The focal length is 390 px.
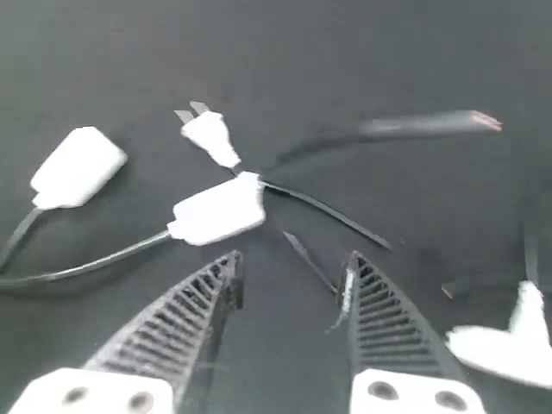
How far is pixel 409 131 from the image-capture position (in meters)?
0.279

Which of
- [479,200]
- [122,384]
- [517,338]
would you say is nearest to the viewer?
[122,384]

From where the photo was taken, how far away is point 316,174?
0.893 feet

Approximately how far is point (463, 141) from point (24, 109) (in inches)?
12.30

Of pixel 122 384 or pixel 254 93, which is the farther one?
pixel 254 93

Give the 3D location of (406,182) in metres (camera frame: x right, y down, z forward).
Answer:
(0.094, -0.013, 0.272)

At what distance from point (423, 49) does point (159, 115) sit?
0.654 feet

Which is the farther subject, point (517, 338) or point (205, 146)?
point (205, 146)

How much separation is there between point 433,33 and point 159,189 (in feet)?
0.761

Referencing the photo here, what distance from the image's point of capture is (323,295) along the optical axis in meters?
0.256

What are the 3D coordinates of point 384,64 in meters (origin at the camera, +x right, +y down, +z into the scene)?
(0.083, -0.101, 0.289)

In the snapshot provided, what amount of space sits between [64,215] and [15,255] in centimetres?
4.0

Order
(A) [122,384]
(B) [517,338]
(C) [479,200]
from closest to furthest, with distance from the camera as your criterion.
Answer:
(A) [122,384], (B) [517,338], (C) [479,200]

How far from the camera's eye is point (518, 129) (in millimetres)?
280

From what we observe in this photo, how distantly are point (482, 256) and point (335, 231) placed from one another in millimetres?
98

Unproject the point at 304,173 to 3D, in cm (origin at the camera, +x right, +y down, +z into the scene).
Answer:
(2.3, -1.9, 27.2)

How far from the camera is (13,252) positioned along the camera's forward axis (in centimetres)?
26.1

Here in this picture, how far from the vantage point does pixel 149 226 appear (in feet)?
0.868

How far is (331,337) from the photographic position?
251 mm

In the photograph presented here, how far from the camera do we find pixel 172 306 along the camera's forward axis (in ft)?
0.329

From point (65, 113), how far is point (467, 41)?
11.74 inches

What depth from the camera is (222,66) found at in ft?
0.944

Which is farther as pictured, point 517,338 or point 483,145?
point 483,145
